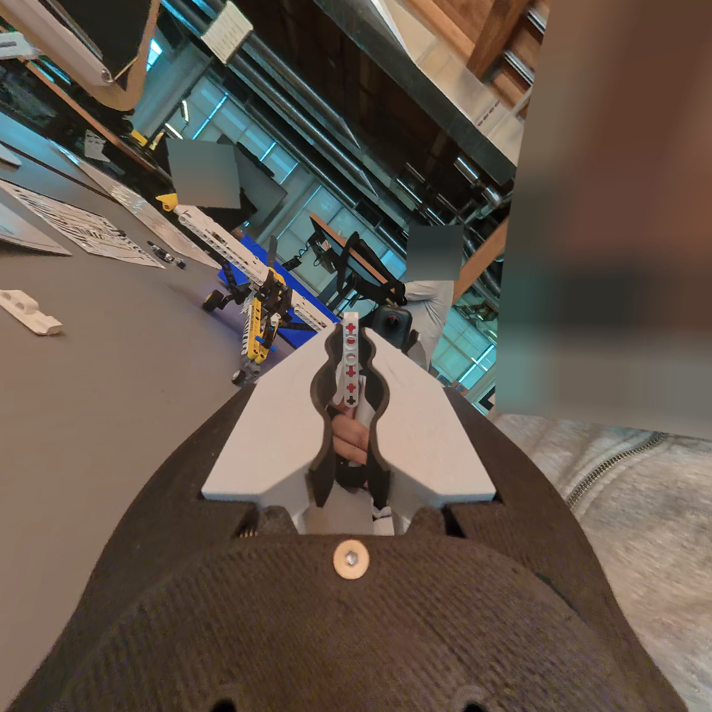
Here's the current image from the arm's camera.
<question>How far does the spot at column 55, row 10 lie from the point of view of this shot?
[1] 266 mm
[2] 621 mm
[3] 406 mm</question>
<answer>1</answer>
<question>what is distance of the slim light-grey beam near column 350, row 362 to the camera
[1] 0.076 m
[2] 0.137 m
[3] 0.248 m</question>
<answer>2</answer>
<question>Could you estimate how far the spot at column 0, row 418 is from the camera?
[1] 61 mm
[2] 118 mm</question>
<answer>2</answer>
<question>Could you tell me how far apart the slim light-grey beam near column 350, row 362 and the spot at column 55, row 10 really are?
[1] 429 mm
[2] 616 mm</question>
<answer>1</answer>
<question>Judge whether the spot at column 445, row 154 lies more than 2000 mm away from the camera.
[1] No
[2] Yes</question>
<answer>2</answer>
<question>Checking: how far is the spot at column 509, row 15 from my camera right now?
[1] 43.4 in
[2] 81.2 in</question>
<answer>2</answer>
